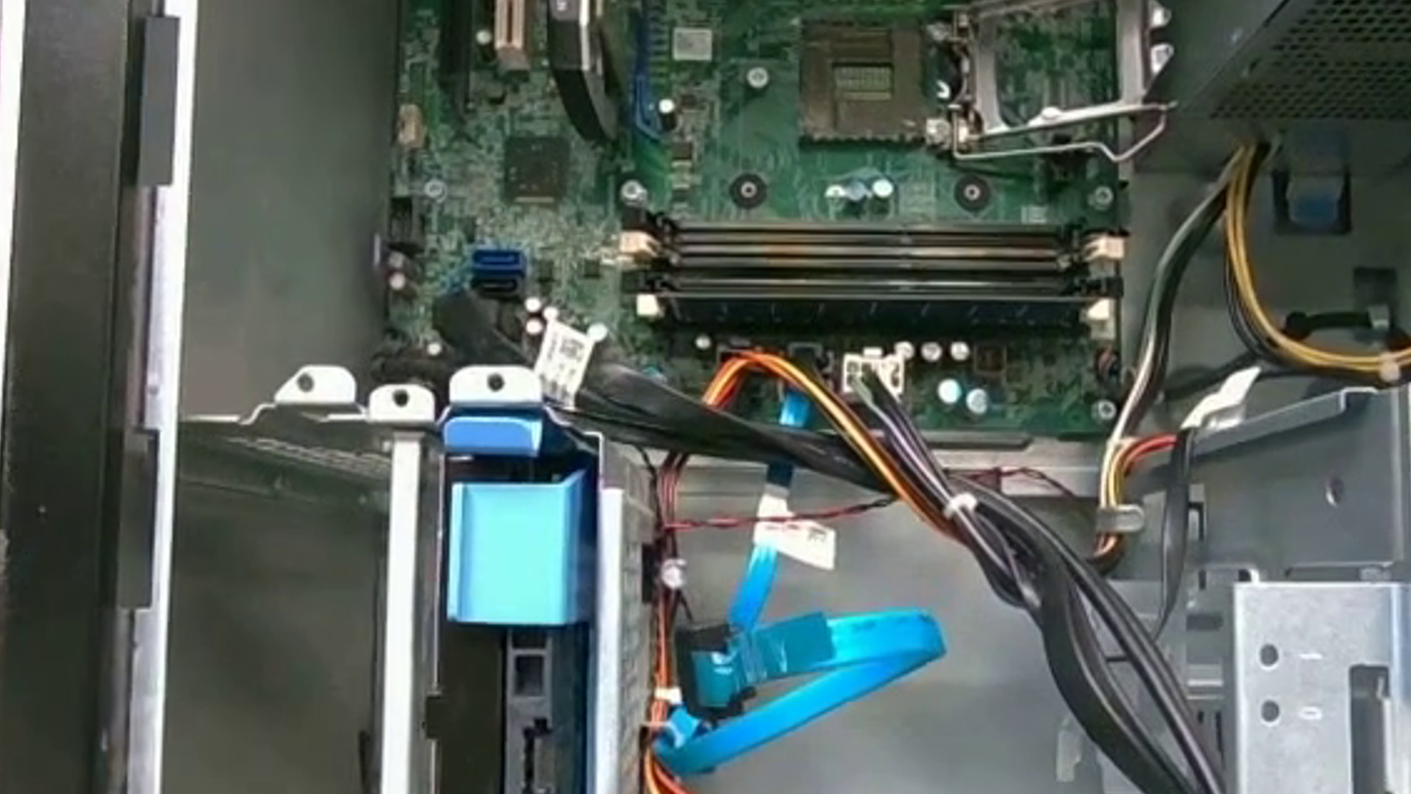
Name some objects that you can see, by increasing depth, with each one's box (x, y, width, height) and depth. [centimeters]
- blue plastic drive bracket: [447, 469, 145, 158]; 18.3 cm
- blue flat cable: [657, 392, 287, 385]; 22.8 cm
- black cable bundle: [437, 292, 445, 197]; 26.1 cm
- yellow cable: [742, 352, 212, 185]; 27.6 cm
- yellow cable: [1094, 437, 45, 122]; 30.5 cm

